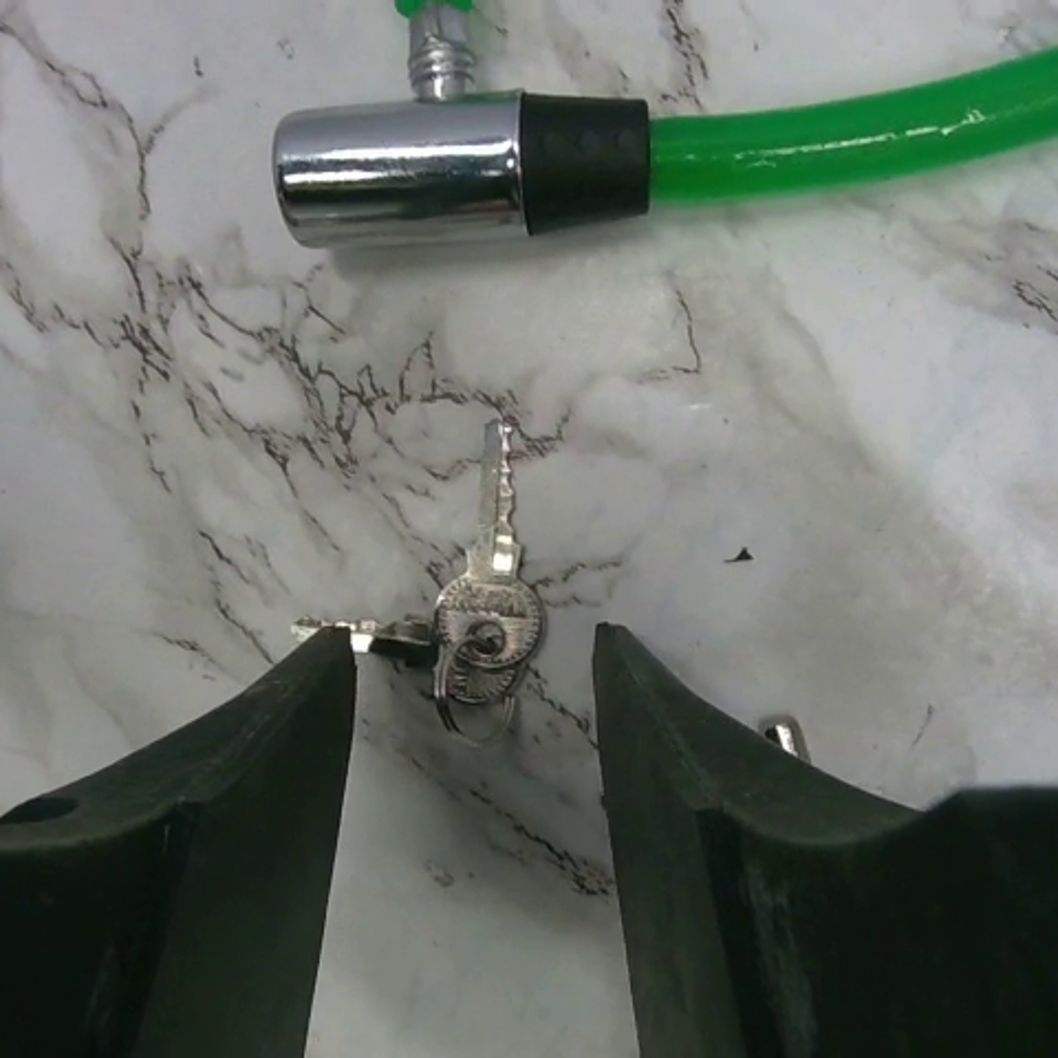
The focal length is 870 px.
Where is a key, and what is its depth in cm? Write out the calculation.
Location: (490, 611)
Opposite edges: (489, 424), (489, 699)
Span in the image = 699 − 424 = 275 px
Actual span ≈ 5.0 cm
Depth = focal length × actual span / span in the image = 870 × 5.0 / 275 = 15.8 cm
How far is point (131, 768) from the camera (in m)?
0.088
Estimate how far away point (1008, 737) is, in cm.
14.3
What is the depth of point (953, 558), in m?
0.142
